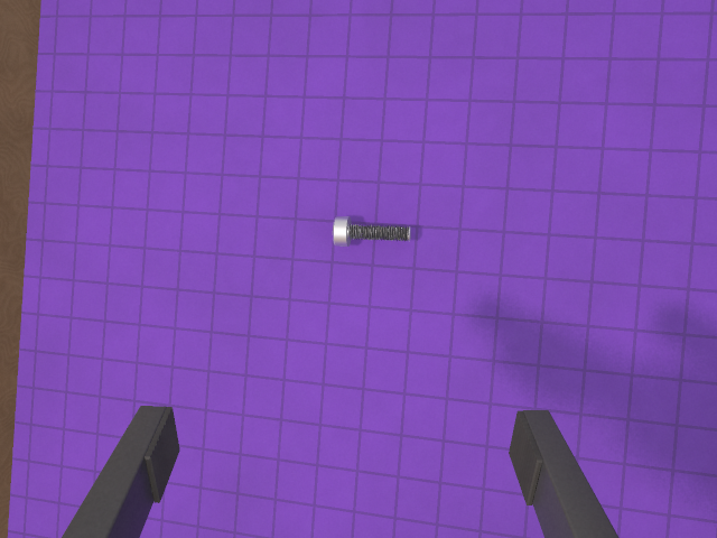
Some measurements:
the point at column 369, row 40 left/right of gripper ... Right.
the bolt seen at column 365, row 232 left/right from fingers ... Right by 0.8cm.
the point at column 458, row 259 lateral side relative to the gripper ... Right.
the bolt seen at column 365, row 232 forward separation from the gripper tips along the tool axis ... 15.0cm.
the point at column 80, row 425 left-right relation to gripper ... Left.
